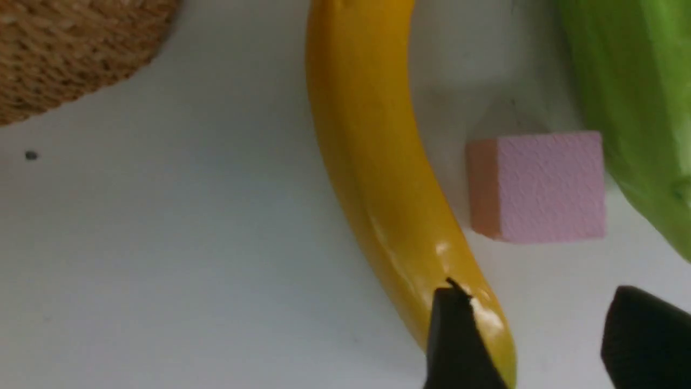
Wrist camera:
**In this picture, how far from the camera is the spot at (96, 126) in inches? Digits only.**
7.2

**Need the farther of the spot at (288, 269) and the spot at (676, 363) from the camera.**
spot at (288, 269)

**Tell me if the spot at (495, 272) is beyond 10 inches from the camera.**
no

